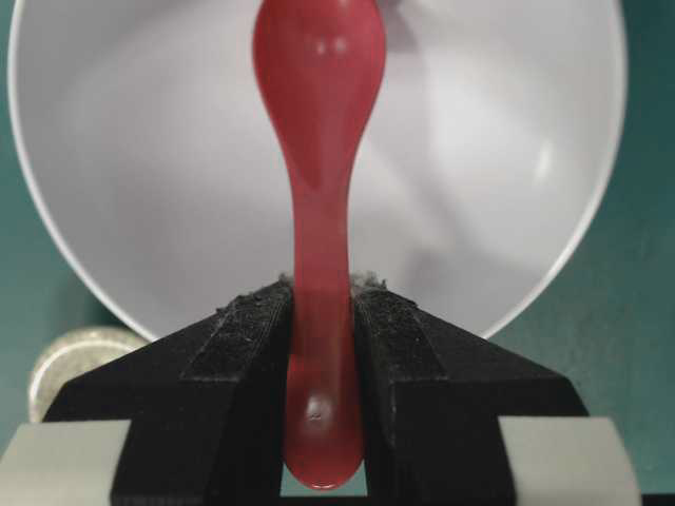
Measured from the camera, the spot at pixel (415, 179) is 8.7 inches away.
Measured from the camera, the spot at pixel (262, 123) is 8.8 inches away.
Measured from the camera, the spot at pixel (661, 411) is 10.4 inches away.
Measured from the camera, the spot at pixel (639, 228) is 9.4 inches away.
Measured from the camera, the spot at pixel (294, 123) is 6.6 inches away.
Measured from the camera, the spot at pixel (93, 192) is 7.5 inches away.
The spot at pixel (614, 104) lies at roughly 6.6 inches from the camera.
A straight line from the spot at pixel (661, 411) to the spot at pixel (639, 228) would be 3.0 inches long.
